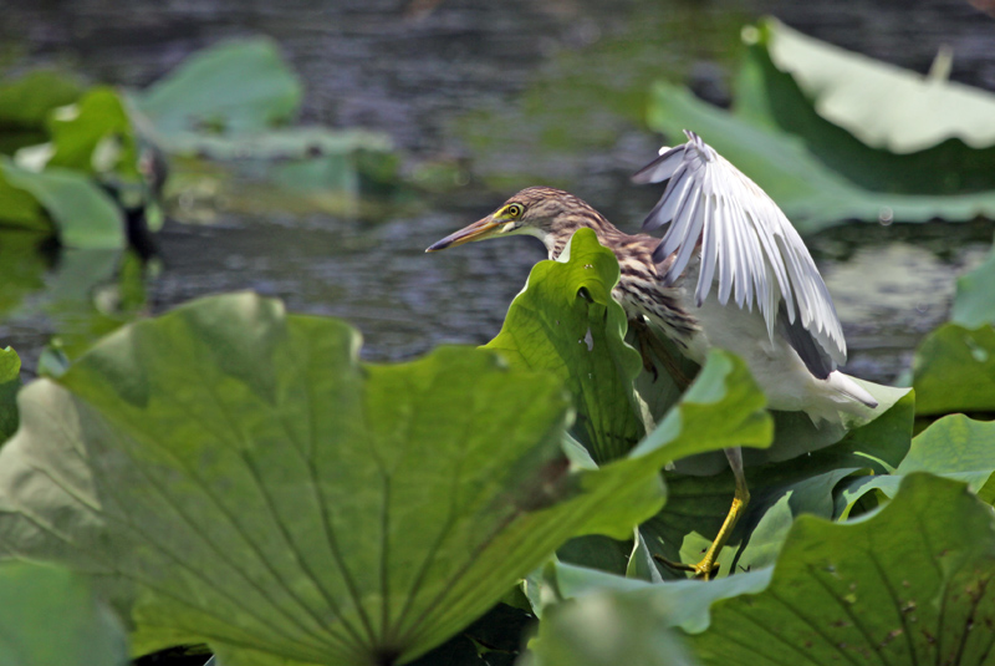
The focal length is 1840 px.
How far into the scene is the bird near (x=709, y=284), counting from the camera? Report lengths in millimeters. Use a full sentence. From where the picture was taken, the bird near (x=709, y=284) is about 1160mm away.
